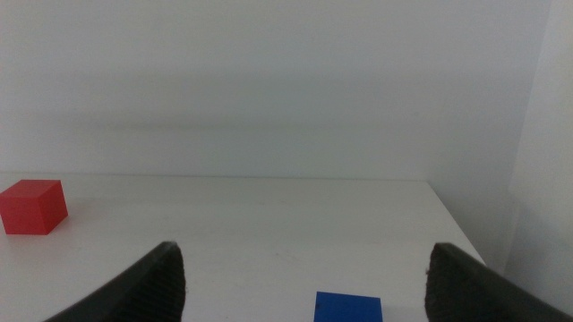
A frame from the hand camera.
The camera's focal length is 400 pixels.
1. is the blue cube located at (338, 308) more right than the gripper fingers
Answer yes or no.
yes
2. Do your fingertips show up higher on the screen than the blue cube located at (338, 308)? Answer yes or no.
Yes.
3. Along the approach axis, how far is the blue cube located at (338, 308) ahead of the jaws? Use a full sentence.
Moving straight along its axis, the tool tip reaches the level of the blue cube located at (338, 308) after 6.6 inches.
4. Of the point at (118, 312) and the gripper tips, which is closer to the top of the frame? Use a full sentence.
The gripper tips are closer to the top edge than the point at (118, 312).
